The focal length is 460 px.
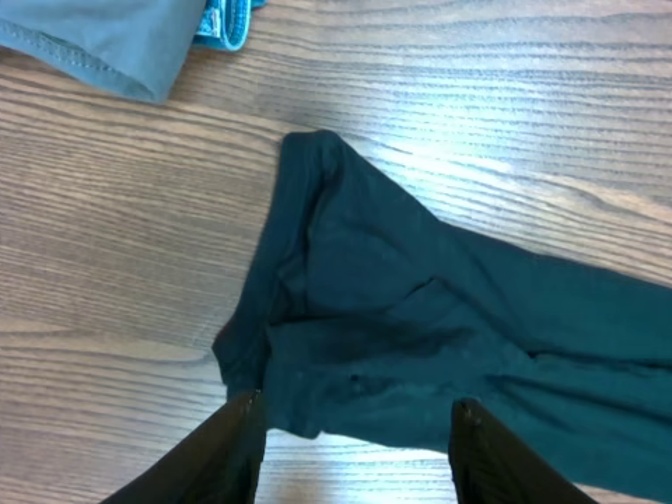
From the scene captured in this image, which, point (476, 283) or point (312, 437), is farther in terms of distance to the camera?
point (312, 437)

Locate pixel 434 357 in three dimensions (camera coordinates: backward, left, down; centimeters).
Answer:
(-30.0, -6.6, 7.0)

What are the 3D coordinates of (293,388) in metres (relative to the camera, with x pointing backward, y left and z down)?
(-0.305, 0.028, 0.091)

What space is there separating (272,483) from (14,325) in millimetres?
211

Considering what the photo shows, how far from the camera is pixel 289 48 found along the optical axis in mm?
285

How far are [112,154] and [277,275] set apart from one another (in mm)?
130

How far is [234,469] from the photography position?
0.250 feet

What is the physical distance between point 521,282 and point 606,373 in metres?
0.094

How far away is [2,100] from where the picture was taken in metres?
0.293

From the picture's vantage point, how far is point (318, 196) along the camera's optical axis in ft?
0.955

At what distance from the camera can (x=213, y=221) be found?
305 millimetres

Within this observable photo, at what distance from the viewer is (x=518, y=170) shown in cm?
29.6

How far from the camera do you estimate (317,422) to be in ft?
1.048

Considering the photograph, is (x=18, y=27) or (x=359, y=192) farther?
(x=359, y=192)

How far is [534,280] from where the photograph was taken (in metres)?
0.301

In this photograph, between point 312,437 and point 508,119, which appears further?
point 312,437

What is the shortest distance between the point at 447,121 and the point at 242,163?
0.135 metres
